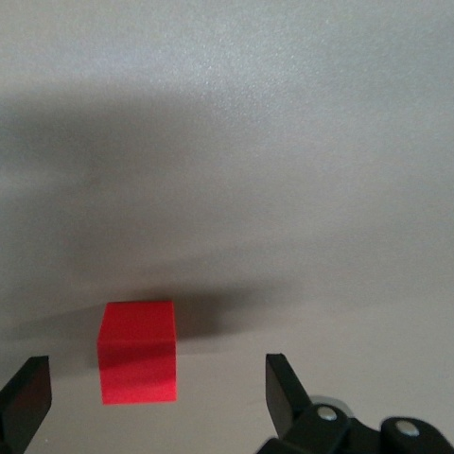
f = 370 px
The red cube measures 0.04 meters across.
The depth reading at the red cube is 0.16 meters.
